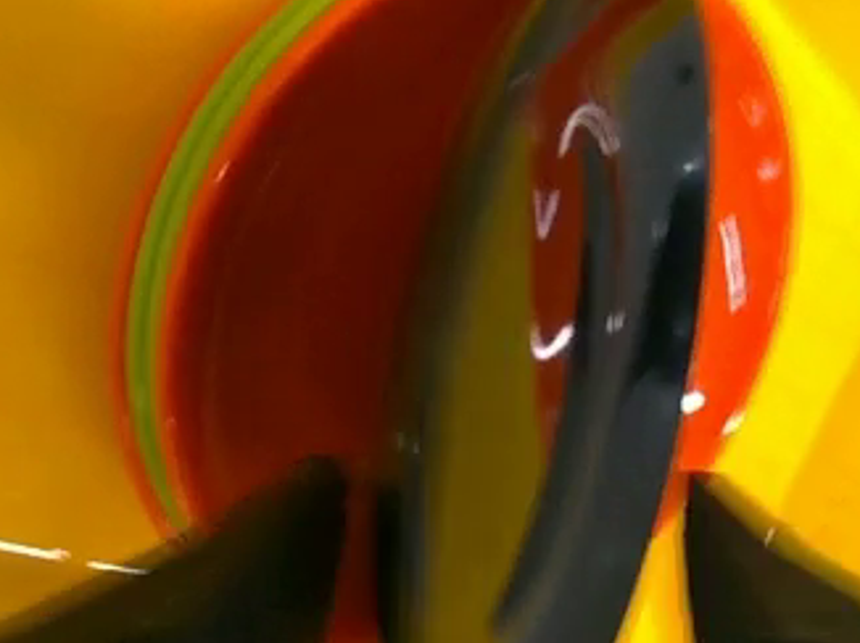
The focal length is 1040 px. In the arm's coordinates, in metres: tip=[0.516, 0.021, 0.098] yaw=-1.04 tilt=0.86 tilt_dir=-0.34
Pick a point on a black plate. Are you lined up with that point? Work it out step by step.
Black plate: at (555, 320)
Spot straight below the gripper: (503, 483)
Offset right in the picture ≈ -0.001 m
Offset up in the picture ≈ 0.028 m
Picture right, in the arm's axes = (cos(yaw), sin(yaw)) = (cos(-1.04), sin(-1.04)) = (0.506, -0.862)
Picture up, in the arm's axes = (-sin(yaw), cos(yaw)) = (0.862, 0.506)
Move = offset right * picture right + offset up * picture up = -0.001 * (0.506, -0.862) + 0.028 * (0.862, 0.506) = (0.024, 0.015) m
Target = tip + move = (0.516, 0.021) + (0.024, 0.015) = (0.540, 0.036) m
Length of the move = sqrt(0.024^2 + 0.015^2) = 0.028 m
Lined up (within 0.02 m)? 0.028 >= 0.02, so no
